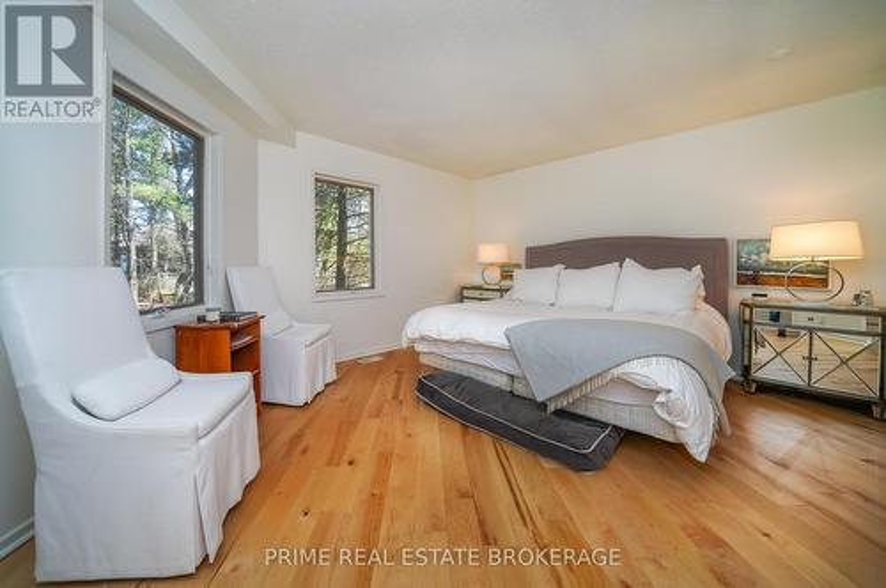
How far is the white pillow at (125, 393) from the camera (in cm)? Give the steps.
Endpoints: (80, 409), (174, 367)
Physical size ~ 38.1 cm
Apparent size = sqrt((174 - 80)**2 + (409 - 367)**2) = 103 px
Focal length ~ 360 px
Depth = focal length * physical size / apparent size = 360 * 38.1 / 103 = 133.2 cm
